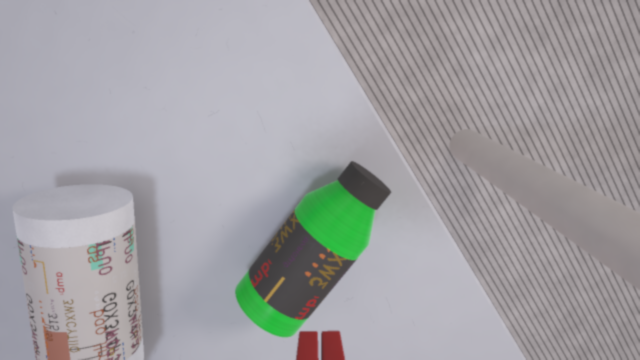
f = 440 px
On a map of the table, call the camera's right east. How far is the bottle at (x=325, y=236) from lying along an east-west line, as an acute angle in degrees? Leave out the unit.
54
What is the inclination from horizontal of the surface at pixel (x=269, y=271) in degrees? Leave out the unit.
48
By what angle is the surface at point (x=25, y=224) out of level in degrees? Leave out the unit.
27
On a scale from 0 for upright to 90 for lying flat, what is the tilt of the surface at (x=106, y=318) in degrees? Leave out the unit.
47
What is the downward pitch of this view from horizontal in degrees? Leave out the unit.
73
